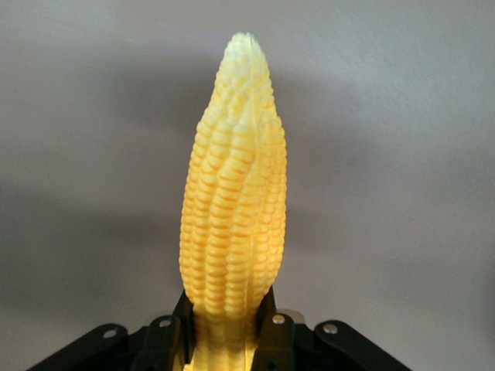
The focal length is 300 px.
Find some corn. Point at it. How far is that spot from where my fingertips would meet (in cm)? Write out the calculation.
Where the fingertips would meet: pixel (229, 295), depth ≈ 16.4 cm
Corn: pixel (233, 222), depth ≈ 11.2 cm
Forward = object depth − fingertip depth = 11.2 − 16.4 = -5.2 cm
Right of the fingertips ≈ 0.5 cm
Down from the fingertips ≈ -4.6 cm
Total distance = √(forward² + right² + down²) = √((-5.2)² + 0.5² + (-4.6)²) = 7.0 cm
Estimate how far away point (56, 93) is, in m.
0.206
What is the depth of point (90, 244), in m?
0.244
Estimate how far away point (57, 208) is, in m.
0.237
